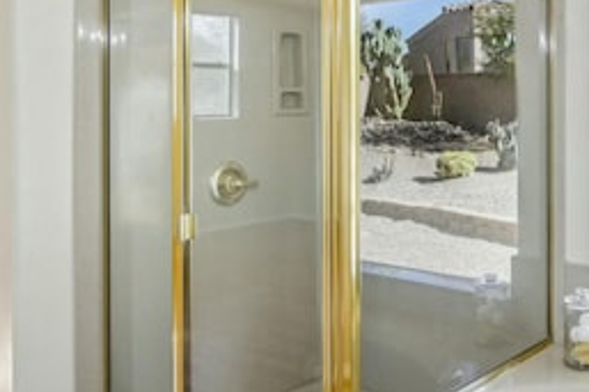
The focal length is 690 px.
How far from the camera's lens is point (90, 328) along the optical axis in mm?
2468

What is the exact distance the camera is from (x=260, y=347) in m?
2.43

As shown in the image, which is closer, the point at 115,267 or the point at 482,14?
the point at 482,14

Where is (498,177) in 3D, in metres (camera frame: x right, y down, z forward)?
(0.66, -0.06, 2.18)

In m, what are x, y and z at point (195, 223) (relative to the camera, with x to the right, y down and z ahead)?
(-0.28, 0.08, 2.30)

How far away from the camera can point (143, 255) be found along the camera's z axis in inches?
96.4

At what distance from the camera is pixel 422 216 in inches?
82.6

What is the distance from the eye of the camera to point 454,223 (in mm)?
2196

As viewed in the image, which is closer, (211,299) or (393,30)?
(393,30)

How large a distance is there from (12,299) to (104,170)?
44cm

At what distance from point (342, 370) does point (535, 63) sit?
115 cm

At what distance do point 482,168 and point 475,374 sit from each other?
0.64 m

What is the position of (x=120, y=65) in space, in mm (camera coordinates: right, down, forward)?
(-535, -431, 2403)

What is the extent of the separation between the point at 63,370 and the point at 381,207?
1.14 meters

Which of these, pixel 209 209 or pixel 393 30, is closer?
pixel 393 30

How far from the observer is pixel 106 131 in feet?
7.97

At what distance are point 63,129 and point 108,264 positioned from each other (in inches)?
18.3

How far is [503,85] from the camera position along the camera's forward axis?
2139mm

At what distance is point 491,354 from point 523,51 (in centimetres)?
99

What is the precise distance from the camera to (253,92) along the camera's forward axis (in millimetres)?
2186

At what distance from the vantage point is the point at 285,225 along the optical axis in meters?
2.21
